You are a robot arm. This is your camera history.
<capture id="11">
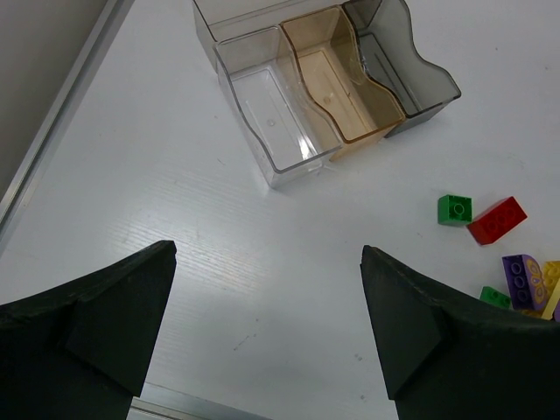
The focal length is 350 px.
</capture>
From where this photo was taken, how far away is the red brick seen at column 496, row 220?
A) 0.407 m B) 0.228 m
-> A
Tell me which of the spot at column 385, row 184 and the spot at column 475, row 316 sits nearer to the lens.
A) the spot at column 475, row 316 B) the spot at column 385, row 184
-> A
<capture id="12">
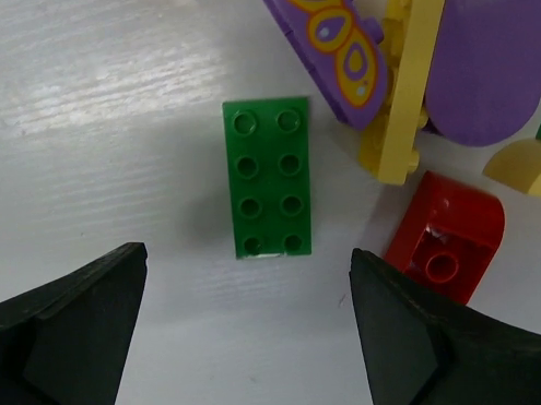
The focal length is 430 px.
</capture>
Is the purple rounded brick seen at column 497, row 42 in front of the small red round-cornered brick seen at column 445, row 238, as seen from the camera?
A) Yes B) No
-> A
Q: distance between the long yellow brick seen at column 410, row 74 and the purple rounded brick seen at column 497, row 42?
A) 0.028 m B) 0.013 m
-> A
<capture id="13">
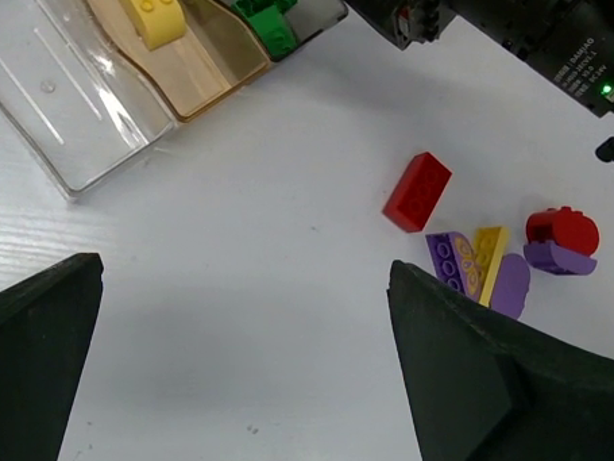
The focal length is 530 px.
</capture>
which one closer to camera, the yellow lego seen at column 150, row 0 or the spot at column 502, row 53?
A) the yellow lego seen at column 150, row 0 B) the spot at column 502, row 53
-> A
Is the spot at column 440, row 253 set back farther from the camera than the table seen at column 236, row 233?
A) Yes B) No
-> A
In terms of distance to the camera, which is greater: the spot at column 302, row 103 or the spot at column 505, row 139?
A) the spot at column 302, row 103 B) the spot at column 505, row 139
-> B
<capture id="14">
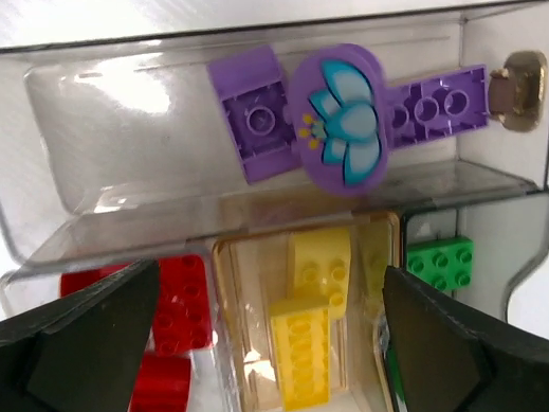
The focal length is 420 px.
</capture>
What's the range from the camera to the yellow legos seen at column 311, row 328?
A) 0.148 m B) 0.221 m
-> B
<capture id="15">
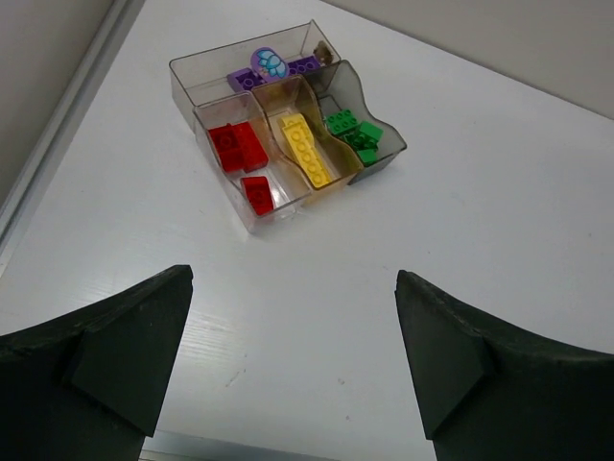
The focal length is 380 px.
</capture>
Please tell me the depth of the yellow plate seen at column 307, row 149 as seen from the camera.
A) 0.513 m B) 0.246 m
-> A
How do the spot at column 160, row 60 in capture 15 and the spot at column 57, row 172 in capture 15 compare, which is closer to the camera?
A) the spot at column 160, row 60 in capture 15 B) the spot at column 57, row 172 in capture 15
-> B
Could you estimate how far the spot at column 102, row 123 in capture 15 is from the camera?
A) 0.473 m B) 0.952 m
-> A
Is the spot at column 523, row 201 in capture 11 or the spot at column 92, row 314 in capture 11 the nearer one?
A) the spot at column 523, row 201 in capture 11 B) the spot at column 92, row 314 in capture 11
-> B
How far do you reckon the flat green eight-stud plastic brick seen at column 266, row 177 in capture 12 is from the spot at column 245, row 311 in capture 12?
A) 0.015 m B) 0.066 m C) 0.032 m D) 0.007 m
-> B
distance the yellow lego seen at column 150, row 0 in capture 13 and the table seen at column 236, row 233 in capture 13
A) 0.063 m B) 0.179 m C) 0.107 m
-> B
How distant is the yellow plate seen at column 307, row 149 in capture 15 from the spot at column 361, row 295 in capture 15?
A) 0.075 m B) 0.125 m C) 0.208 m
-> C
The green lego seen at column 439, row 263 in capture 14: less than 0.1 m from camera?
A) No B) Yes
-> A
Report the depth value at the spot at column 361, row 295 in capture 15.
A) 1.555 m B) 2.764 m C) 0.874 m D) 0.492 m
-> D
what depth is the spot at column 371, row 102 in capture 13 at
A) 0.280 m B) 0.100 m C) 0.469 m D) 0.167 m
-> C
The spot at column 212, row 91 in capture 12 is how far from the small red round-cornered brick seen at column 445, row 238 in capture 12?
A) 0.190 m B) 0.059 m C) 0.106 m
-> C
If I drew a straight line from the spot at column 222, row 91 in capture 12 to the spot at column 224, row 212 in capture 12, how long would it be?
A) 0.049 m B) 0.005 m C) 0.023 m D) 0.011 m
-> A
